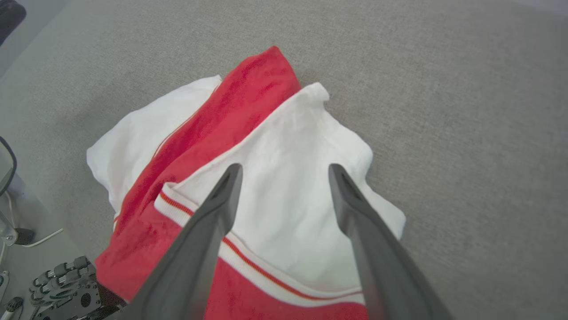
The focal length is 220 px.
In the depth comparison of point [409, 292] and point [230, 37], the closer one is point [409, 292].
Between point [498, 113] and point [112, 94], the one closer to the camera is point [498, 113].
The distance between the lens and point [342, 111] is 198 mm.
